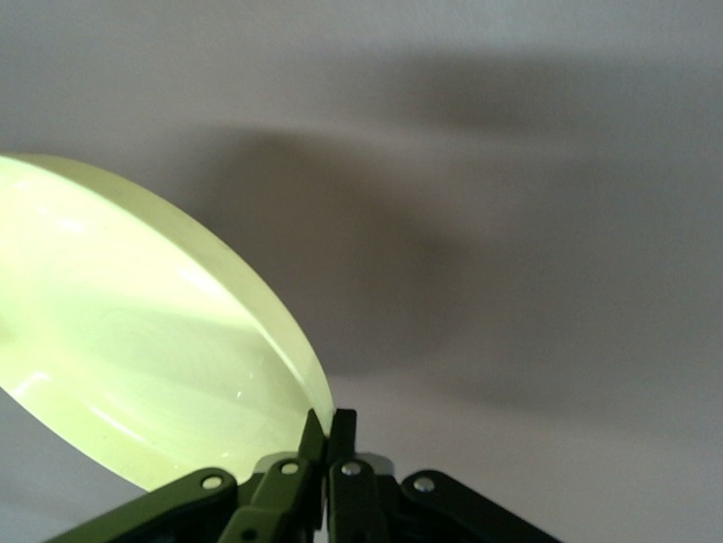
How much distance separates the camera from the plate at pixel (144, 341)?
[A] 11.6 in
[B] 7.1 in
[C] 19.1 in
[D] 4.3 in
B
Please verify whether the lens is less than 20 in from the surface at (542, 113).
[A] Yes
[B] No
A
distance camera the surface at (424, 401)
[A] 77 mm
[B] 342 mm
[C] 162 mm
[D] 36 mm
B
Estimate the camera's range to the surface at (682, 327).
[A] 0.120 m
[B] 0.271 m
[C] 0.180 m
B
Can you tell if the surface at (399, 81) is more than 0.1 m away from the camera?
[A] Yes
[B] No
A
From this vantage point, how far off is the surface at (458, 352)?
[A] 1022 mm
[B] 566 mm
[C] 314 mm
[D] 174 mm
C
